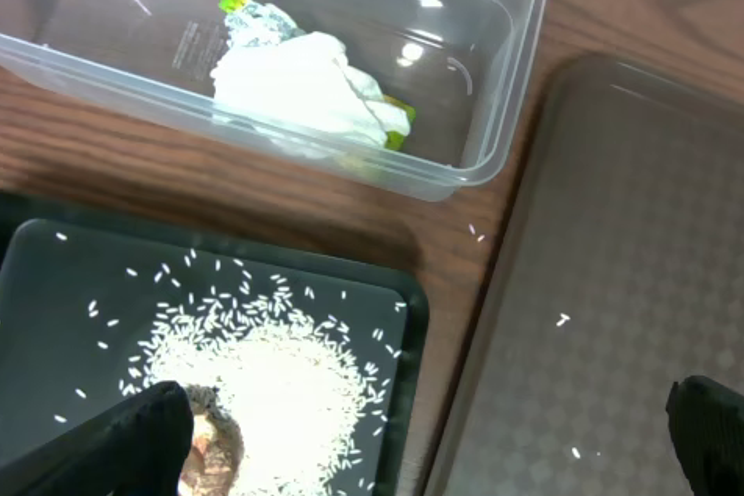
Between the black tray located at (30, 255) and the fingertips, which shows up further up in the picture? In the picture, the black tray located at (30, 255) appears further up.
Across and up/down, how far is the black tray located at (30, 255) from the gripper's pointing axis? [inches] To line the gripper up with the black tray located at (30, 255) in its own frame, it should move 9.7 inches to the left and 3.2 inches down.
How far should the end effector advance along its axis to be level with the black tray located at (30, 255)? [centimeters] The black tray located at (30, 255) lies ahead of the gripper tips, along the gripper axis, by 19.9 centimeters.
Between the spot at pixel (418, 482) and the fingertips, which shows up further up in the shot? In the shot, the fingertips appear further up.
